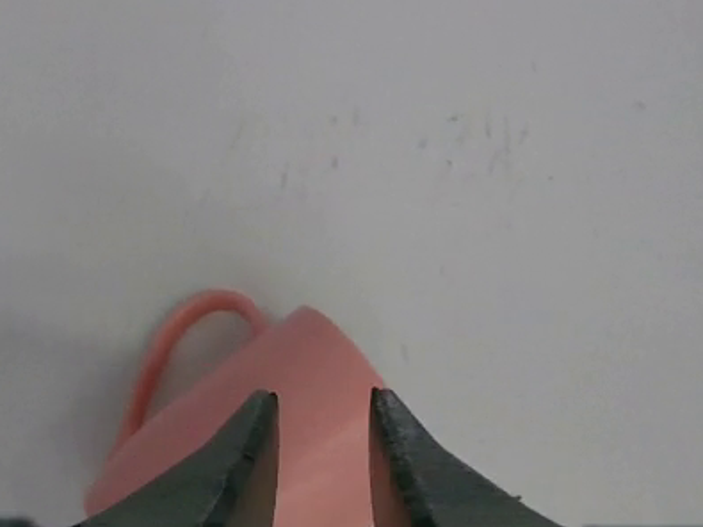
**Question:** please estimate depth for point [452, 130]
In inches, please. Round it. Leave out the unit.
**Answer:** 14

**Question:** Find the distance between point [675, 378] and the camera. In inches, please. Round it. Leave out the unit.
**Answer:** 14

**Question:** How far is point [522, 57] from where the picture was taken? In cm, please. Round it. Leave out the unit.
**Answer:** 38

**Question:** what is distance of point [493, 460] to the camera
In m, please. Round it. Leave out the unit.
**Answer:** 0.32

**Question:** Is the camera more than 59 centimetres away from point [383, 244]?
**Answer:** no

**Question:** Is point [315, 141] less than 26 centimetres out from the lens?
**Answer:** no

